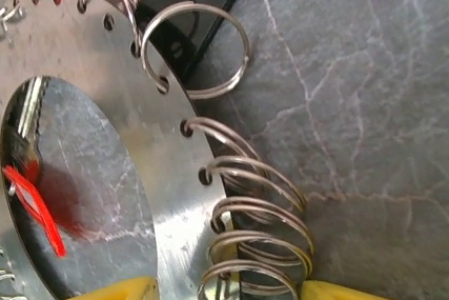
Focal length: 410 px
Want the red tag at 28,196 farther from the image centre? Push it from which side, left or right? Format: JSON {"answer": "right"}
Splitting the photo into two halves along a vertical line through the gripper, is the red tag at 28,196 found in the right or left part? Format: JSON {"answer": "left"}
